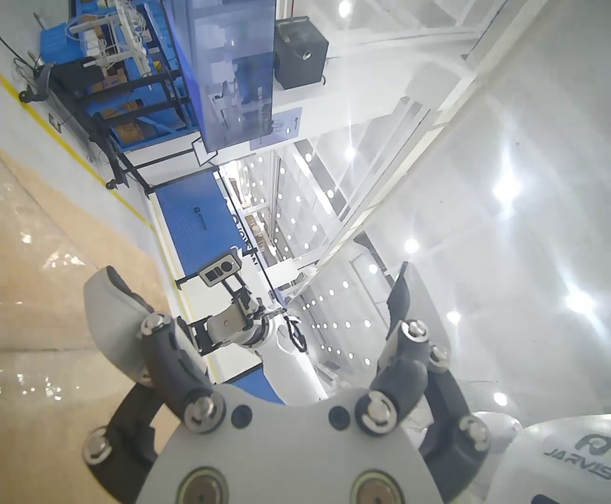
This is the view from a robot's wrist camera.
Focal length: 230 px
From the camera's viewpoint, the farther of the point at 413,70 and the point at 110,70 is the point at 413,70.
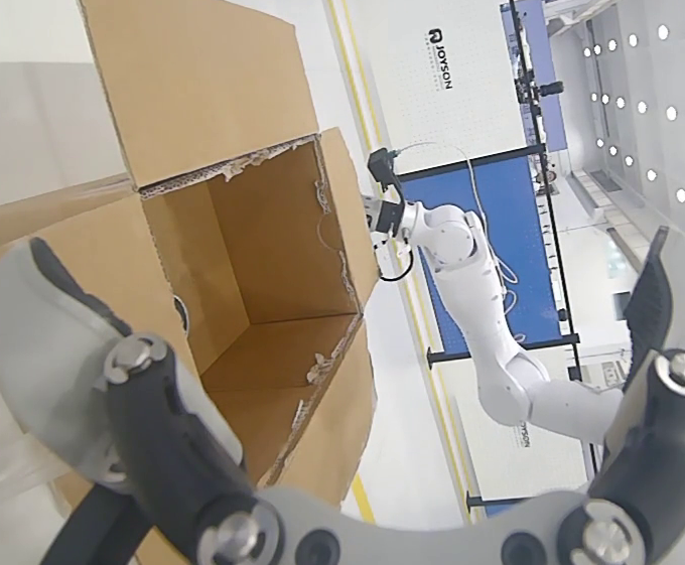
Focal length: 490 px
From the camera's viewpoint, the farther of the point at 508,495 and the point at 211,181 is the point at 508,495.
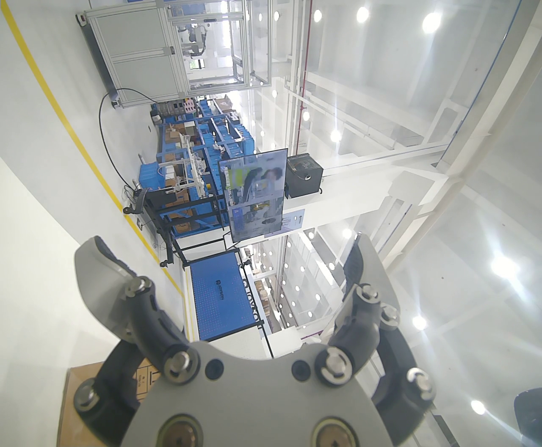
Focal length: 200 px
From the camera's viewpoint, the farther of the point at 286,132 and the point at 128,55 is the point at 286,132.
